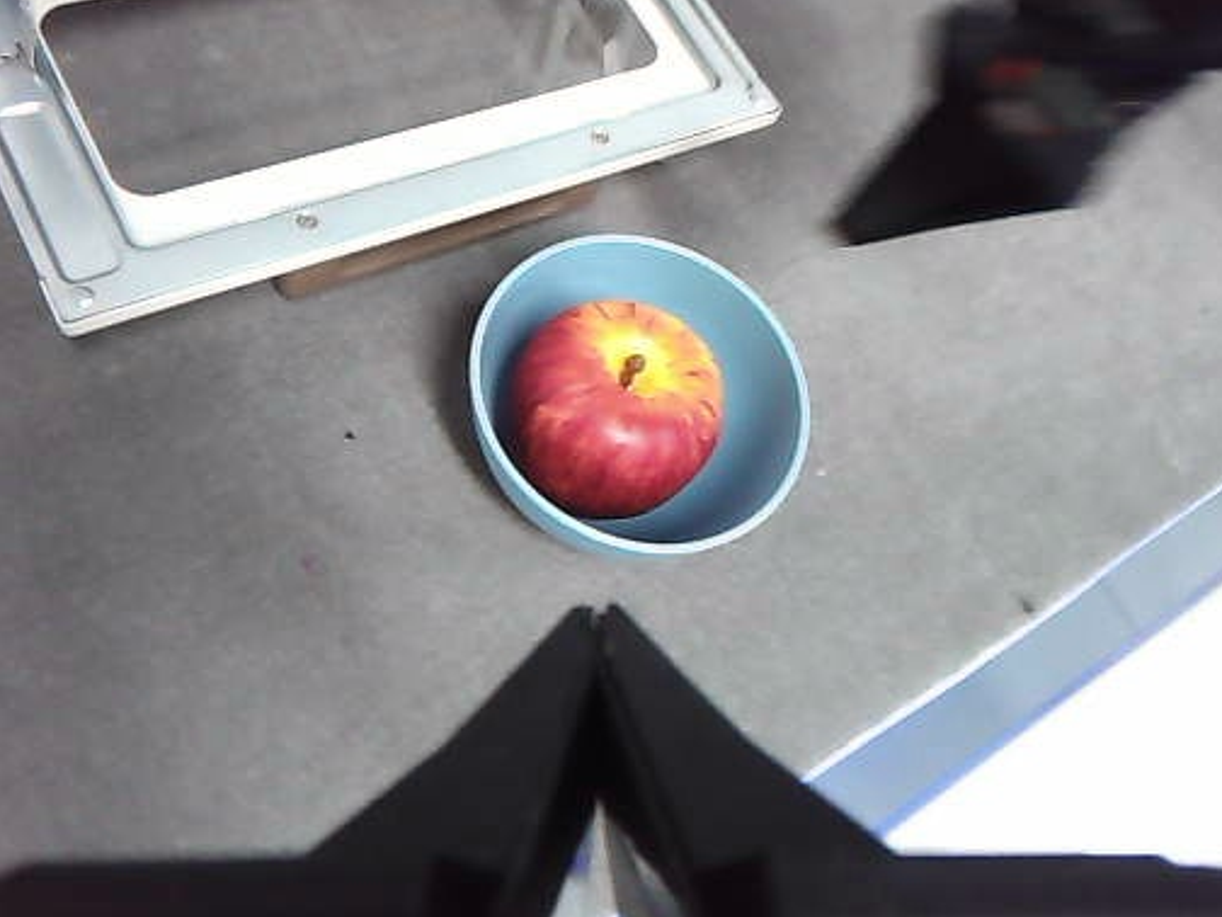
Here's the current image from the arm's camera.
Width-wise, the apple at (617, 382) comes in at 7 centimetres.
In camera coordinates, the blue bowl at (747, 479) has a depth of 38 centimetres.
